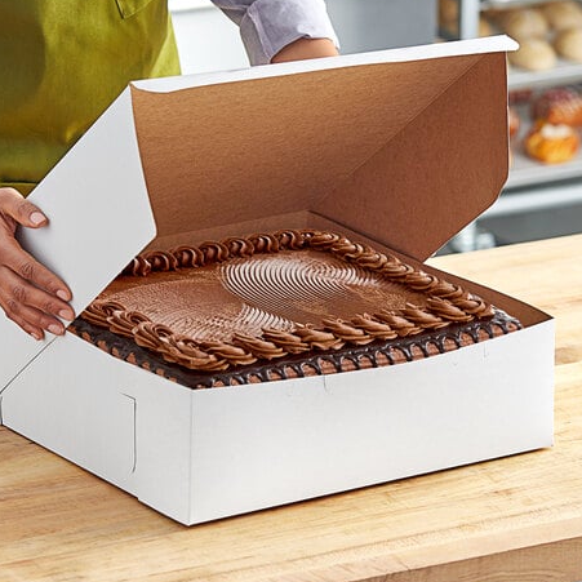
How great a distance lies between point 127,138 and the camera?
178 centimetres

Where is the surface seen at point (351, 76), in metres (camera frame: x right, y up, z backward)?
(0.05, 0.17, -2.02)

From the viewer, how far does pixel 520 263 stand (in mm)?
2774

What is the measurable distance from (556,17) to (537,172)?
16.1 inches

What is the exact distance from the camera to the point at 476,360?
1958 millimetres

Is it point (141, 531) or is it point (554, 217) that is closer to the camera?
point (141, 531)

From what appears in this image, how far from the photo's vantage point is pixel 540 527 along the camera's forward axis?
6.00 ft

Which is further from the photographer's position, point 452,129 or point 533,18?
point 533,18

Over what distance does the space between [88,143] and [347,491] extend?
340 millimetres

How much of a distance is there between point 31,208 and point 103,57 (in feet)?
3.24

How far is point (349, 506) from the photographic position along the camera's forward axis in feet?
6.22

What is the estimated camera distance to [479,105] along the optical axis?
2167 millimetres

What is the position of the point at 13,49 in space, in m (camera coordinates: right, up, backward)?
(-0.32, 0.28, -2.84)

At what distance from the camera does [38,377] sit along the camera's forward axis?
207 cm

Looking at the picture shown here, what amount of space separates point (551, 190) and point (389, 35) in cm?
72

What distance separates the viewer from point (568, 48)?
587cm

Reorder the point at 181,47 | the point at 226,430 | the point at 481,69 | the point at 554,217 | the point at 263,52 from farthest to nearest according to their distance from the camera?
1. the point at 554,217
2. the point at 181,47
3. the point at 263,52
4. the point at 481,69
5. the point at 226,430

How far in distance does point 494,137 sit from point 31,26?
822 millimetres

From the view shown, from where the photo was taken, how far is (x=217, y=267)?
222cm

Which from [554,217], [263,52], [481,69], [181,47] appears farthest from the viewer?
[554,217]

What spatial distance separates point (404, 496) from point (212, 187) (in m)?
0.39

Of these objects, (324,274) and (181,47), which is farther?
(181,47)

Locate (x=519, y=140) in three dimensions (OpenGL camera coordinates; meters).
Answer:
(0.56, 0.37, -6.06)
